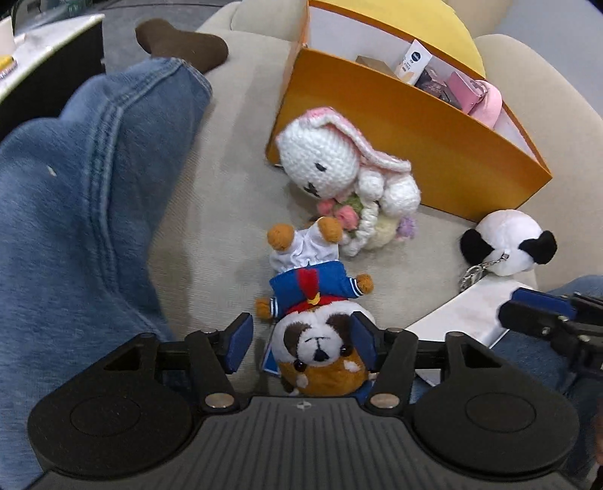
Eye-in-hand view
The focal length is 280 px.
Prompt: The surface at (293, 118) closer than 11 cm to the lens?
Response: nope

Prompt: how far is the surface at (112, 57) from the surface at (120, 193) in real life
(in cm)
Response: approximately 152 cm

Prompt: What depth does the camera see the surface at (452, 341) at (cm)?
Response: approximately 9 cm

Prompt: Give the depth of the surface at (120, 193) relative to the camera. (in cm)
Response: approximately 12 cm

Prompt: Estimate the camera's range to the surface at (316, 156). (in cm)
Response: approximately 18 cm

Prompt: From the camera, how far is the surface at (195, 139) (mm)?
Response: approximately 255 mm

